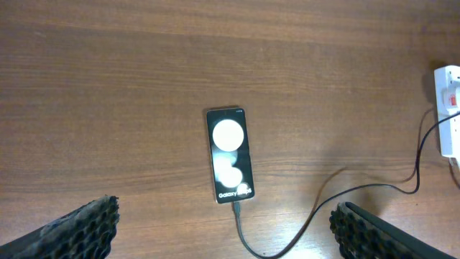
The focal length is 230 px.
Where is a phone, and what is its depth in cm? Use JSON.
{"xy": [227, 132], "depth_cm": 42.0}
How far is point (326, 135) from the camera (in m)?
0.47
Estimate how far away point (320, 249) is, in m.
0.45
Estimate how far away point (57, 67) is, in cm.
37.3
